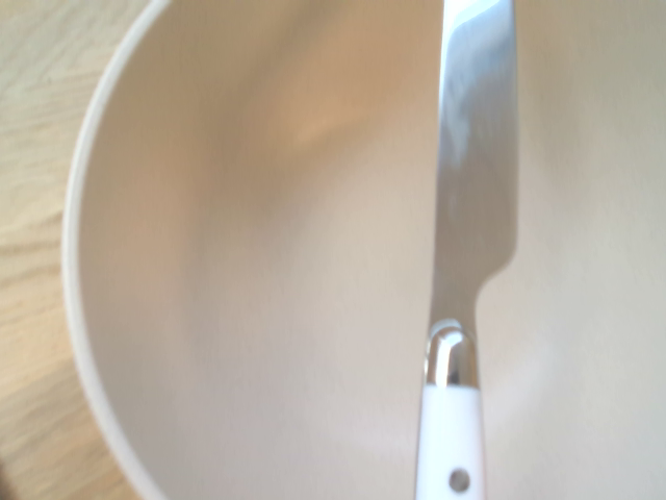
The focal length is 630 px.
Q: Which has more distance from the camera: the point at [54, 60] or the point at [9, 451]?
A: the point at [54, 60]
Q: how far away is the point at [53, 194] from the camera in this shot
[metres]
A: 0.260 metres
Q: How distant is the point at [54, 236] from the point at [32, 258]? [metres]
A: 0.012 metres
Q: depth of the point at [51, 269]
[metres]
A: 0.251 metres
